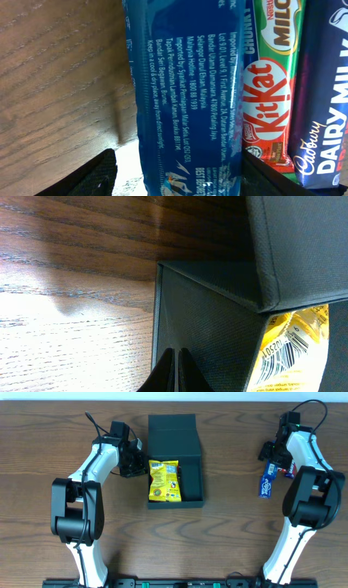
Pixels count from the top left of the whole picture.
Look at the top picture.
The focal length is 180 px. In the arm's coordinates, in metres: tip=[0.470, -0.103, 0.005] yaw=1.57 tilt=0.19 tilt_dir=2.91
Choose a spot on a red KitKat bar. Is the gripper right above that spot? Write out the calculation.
Red KitKat bar: at (266, 92)
Going straight down, the gripper lands at: (172, 162)
Gap right in the picture ≈ 0.044 m
Gap up in the picture ≈ 0.039 m
Picture right, in the arm's axes = (cos(yaw), sin(yaw)) = (cos(1.57), sin(1.57)) = (0.001, 1.000)
Picture up, in the arm's axes = (-sin(yaw), cos(yaw)) = (-1.000, 0.001)
Move = gap right × picture right + gap up × picture up = 0.044 × (0.001, 1.000) + 0.039 × (-1.000, 0.001) = (-0.039, 0.044) m
New position = tip + move = (0.470, -0.103) + (-0.039, 0.044) = (0.431, -0.059) m
Distance to move = √((-0.039)² + 0.044²) = 0.059 m
Lined up (within 0.02 m)? 0.059 ≥ 0.02, so no
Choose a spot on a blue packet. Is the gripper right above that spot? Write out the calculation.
Blue packet: at (185, 81)
Going straight down, the gripper lands at: (172, 162)
Gap right in the picture ≈ 0.004 m
Gap up in the picture ≈ 0.048 m
Picture right, in the arm's axes = (cos(yaw), sin(yaw)) = (cos(1.57), sin(1.57)) = (0.001, 1.000)
Picture up, in the arm's axes = (-sin(yaw), cos(yaw)) = (-1.000, 0.001)
Move = gap right × picture right + gap up × picture up = 0.004 × (0.001, 1.000) + 0.048 × (-1.000, 0.001) = (-0.048, 0.004) m
New position = tip + move = (0.470, -0.103) + (-0.048, 0.004) = (0.422, -0.099) m
Distance to move = √((-0.048)² + 0.004²) = 0.048 m
Lined up (within 0.02 m)? 0.048 ≥ 0.02, so no
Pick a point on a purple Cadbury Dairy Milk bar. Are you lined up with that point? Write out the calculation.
Purple Cadbury Dairy Milk bar: at (326, 109)
Going straight down, the gripper lands at: (172, 162)
Gap right in the picture ≈ 0.078 m
Gap up in the picture ≈ 0.030 m
Picture right, in the arm's axes = (cos(yaw), sin(yaw)) = (cos(1.57), sin(1.57)) = (0.001, 1.000)
Picture up, in the arm's axes = (-sin(yaw), cos(yaw)) = (-1.000, 0.001)
Move = gap right × picture right + gap up × picture up = 0.078 × (0.001, 1.000) + 0.030 × (-1.000, 0.001) = (-0.030, 0.078) m
New position = tip + move = (0.470, -0.103) + (-0.030, 0.078) = (0.440, -0.025) m
Distance to move = √((-0.030)² + 0.078²) = 0.084 m
Lined up (within 0.02 m)? 0.084 ≥ 0.02, so no
